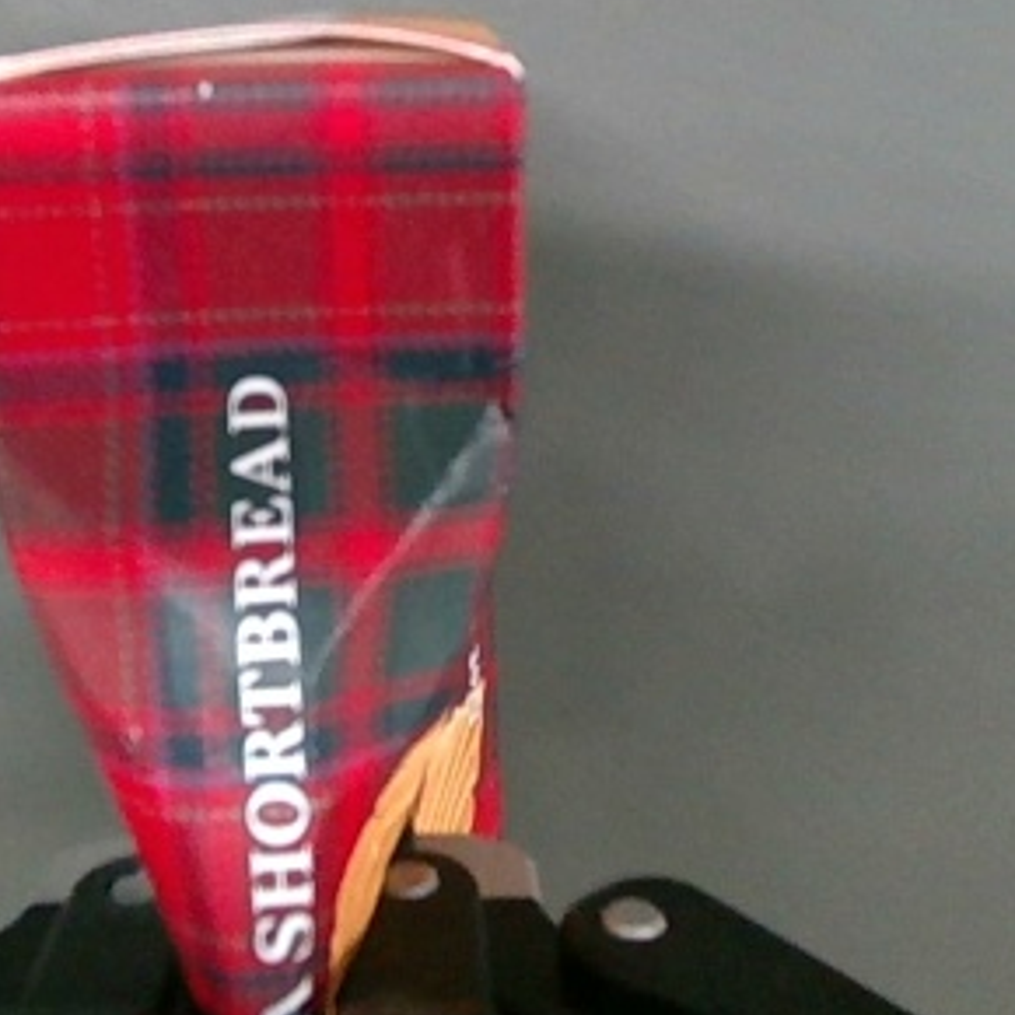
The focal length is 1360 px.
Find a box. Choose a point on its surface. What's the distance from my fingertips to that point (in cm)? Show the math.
Where the fingertips would meet: pixel (294, 761), depth ~ 16.3 cm
Box: pixel (250, 449), depth ~ 9.3 cm
Forward = object depth - fingertip depth = 9.3 - 16.3 = -7.0 cm
Right of the fingertips ~ 0.2 cm
Down from the fingertips ~ -4.4 cm
Distance = sqrt(forward**2 + right**2 + down**2) = sqrt((-7.0)**2 + 0.2**2 + (-4.4)**2) = 8.3 cm
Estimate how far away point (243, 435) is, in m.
0.093
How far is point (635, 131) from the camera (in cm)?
23.6
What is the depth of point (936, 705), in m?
0.270
